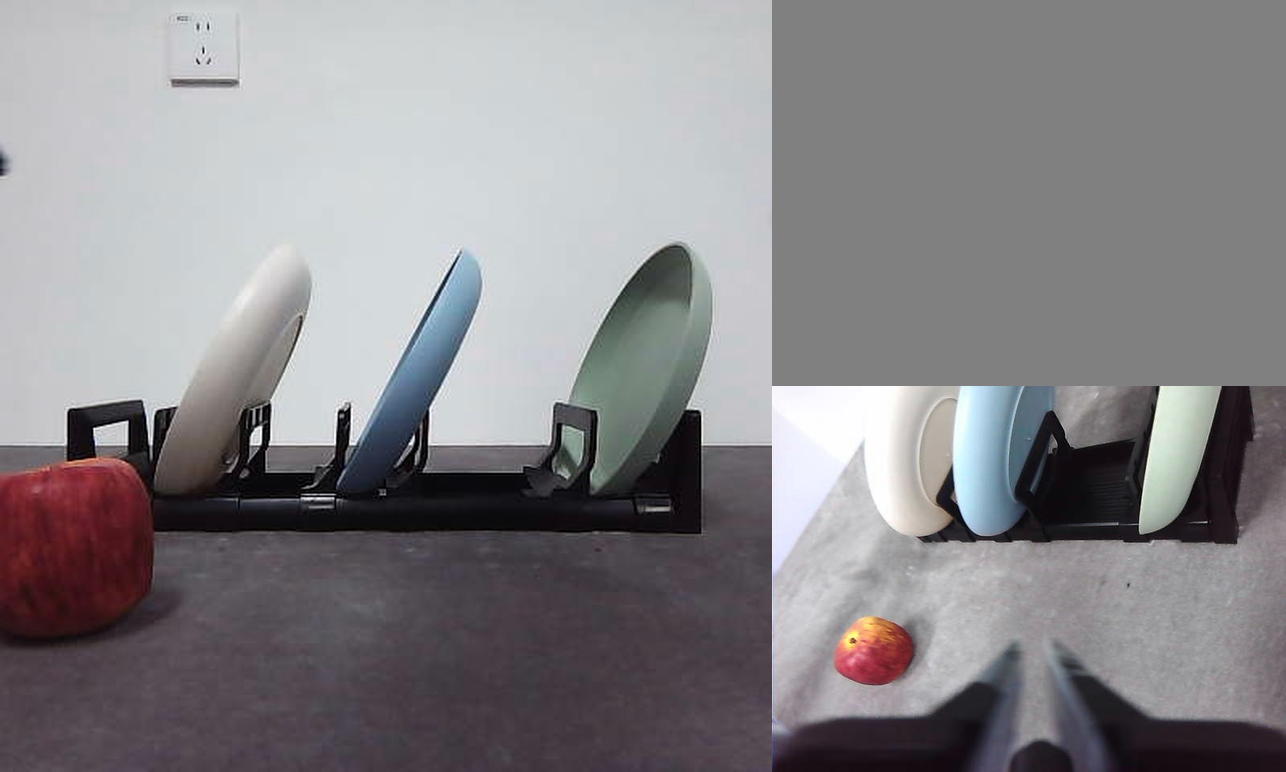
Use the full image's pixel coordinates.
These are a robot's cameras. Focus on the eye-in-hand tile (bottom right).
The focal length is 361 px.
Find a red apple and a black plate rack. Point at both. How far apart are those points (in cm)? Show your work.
Red apple: at (874, 650), depth ≈ 37.4 cm
Black plate rack: at (1093, 491), depth ≈ 38.7 cm
Offset in the image plane ≈ 28.2 cm
Depth offset = 38.7 - 37.4 = 1.3 cm
Distance = sqrt(offset in the image plane^2 + depth offset^2) = sqrt(28.2^2 + 1.3^2) = 28.2 cm
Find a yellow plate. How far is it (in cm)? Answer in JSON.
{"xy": [900, 458], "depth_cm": 34.5}
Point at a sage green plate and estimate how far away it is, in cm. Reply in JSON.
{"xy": [1178, 450], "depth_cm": 19.3}
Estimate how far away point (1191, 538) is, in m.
0.299
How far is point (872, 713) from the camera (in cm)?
40.8
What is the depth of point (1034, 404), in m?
0.331
